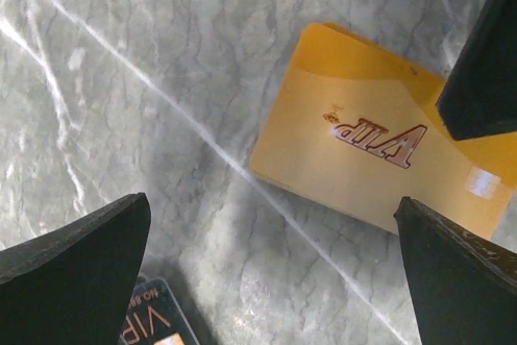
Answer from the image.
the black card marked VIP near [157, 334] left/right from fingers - 4.3 cm left.
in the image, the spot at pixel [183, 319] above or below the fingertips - Below.
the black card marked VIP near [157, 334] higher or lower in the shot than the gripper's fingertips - Lower.
